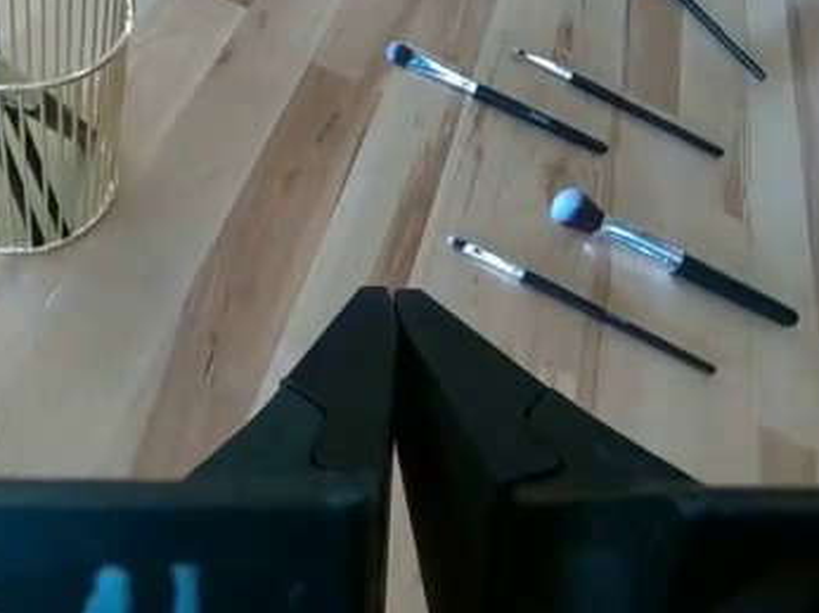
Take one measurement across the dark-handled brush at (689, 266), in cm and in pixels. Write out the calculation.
Actual size ≈ 14.7 cm
Edge pixels: (554, 199), (795, 319)
Size in the image = √((795 - 554)² + (319 - 199)²) = 269 px
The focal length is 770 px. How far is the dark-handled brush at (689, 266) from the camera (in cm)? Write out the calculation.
Distance = focal length · actual size / size in the image = 770 · 14.7 / 269 = 42.1 cm
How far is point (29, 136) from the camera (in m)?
0.26
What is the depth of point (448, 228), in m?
0.38
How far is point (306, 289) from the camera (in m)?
0.34
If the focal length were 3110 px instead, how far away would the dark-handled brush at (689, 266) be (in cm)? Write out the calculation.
Distance = focal length · actual size / size in the image = 3110 · 14.7 / 269 = 170.0 cm
